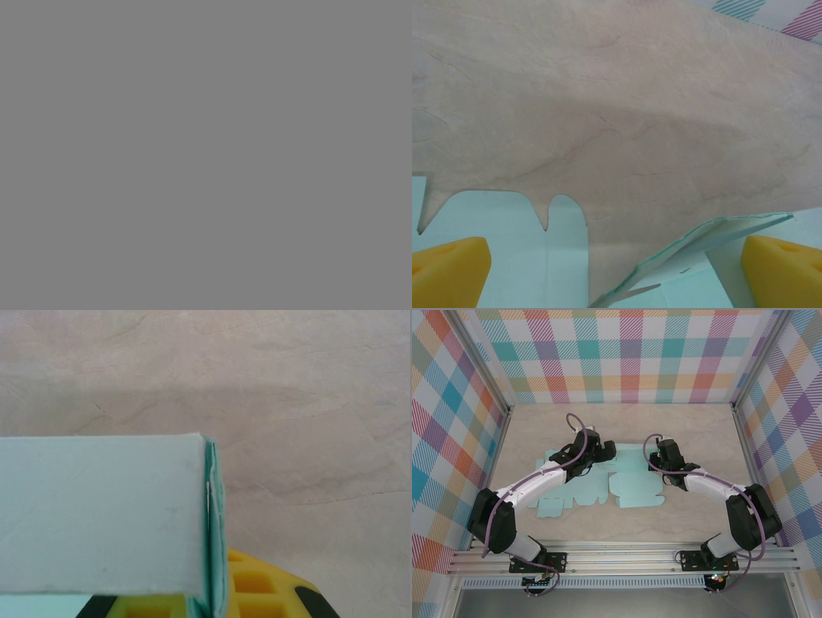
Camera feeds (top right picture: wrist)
To center the paper located at (495, 250) on the tool axis, the gripper moves 10.5 cm left and 10.1 cm down.
